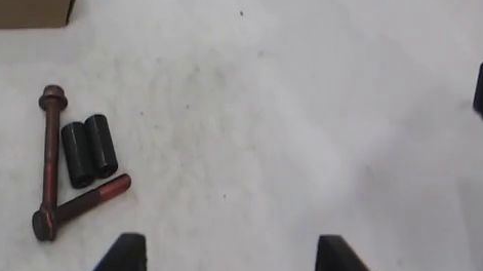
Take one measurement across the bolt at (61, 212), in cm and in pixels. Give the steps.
True size ≈ 5.1 cm
Endpoints: (34, 232), (109, 181)
Size in the image = √((109 - 34)² + (232 - 181)²) = 91 px
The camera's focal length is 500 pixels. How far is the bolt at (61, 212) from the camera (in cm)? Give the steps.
Distance from the camera = focal length × true size / size in the image = 500 × 5.1 / 91 = 28.0 cm
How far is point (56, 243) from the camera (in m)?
0.288
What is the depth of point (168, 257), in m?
0.313
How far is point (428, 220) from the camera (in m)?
0.407
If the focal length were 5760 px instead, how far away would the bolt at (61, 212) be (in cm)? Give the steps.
Distance from the camera = focal length × true size / size in the image = 5760 × 5.1 / 91 = 322.8 cm
